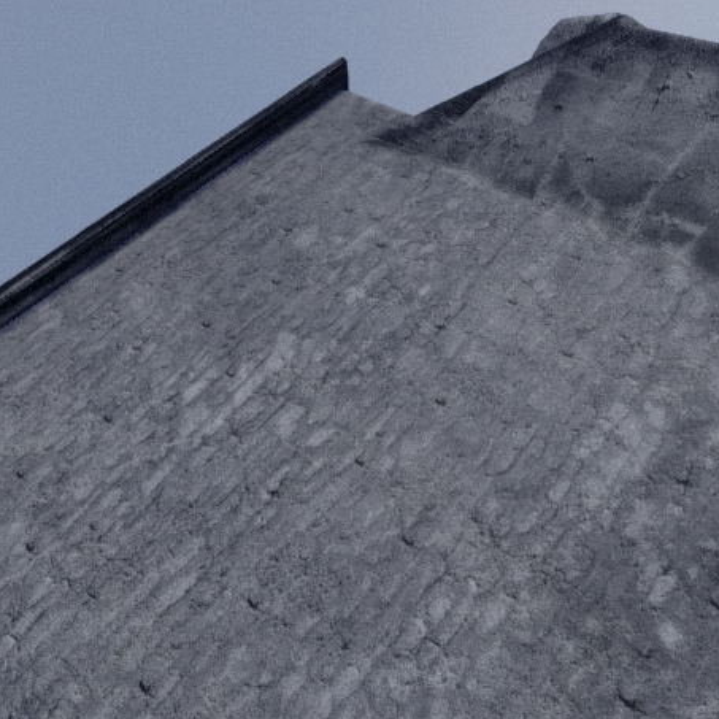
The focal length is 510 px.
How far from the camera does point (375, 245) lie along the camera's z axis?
4.18 metres

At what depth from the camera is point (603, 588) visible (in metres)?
2.82

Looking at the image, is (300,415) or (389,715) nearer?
(389,715)

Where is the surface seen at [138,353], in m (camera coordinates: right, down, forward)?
(-1.71, -0.06, 3.75)

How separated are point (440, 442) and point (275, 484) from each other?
105cm

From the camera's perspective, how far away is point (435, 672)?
8.69 ft

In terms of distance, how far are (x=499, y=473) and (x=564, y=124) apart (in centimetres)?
289

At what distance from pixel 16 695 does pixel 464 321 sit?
343cm

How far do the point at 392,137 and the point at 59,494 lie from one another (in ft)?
13.7

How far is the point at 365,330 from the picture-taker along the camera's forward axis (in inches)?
147

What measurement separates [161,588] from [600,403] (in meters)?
2.82

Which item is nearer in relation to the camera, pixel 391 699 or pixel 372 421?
pixel 391 699

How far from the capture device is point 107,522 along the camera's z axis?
3.08m

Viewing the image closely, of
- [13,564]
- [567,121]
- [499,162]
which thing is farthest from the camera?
[499,162]

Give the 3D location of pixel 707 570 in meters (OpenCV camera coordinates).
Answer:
(1.70, 1.03, 2.84)

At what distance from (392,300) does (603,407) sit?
153 cm

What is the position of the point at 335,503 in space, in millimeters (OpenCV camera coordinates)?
(-159, 840, 3088)

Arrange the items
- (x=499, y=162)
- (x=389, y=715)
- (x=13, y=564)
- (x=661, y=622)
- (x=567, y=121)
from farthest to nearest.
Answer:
(x=499, y=162) > (x=567, y=121) > (x=13, y=564) > (x=661, y=622) > (x=389, y=715)

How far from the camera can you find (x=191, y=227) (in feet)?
14.6

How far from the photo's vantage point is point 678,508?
118 inches

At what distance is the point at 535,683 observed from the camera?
2618 mm

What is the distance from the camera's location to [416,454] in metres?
3.22

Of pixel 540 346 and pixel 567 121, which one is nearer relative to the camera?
pixel 540 346
